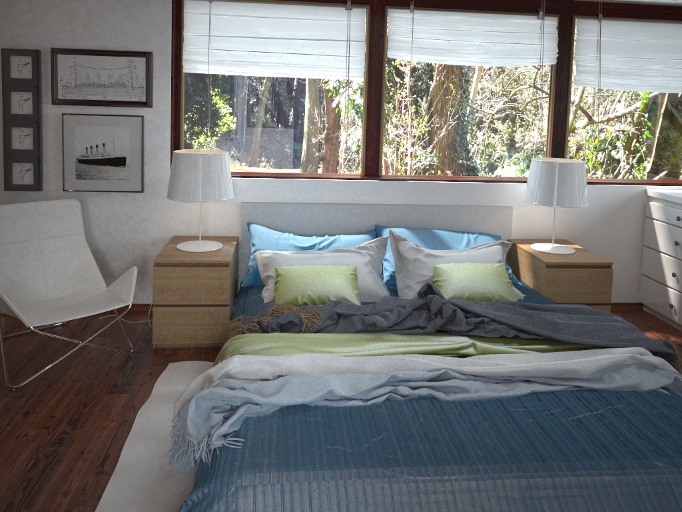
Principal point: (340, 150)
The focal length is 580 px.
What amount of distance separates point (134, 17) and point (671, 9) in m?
3.77

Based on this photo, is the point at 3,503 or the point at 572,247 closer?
the point at 3,503

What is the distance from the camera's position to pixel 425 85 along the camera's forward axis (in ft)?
13.5

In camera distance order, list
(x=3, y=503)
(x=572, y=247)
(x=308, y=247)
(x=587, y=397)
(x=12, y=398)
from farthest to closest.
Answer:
(x=572, y=247) → (x=308, y=247) → (x=12, y=398) → (x=587, y=397) → (x=3, y=503)

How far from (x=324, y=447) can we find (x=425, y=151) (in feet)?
8.32

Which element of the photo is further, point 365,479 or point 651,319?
point 651,319

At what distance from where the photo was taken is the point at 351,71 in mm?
3993

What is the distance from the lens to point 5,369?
2.82m

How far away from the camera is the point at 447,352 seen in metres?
2.54

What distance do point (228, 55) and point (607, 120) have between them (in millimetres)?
2768

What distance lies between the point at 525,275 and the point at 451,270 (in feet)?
2.40

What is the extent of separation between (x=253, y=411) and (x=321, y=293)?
44.0 inches

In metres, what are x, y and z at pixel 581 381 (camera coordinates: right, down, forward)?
(0.97, 0.93, 2.34)

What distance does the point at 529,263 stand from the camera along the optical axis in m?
3.70

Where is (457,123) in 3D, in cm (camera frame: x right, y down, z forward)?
(83, -20, 415)

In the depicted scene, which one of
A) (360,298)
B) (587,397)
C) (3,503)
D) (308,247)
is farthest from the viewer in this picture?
(308,247)

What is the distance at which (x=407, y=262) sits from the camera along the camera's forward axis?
3476 millimetres

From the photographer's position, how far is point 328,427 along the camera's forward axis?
2.01 meters

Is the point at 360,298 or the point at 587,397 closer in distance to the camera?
the point at 587,397

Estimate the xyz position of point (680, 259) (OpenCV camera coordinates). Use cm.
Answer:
(224, 72, 383)

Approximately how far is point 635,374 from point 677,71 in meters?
2.70

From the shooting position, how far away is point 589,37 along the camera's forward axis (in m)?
4.16

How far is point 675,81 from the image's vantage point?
13.9 ft
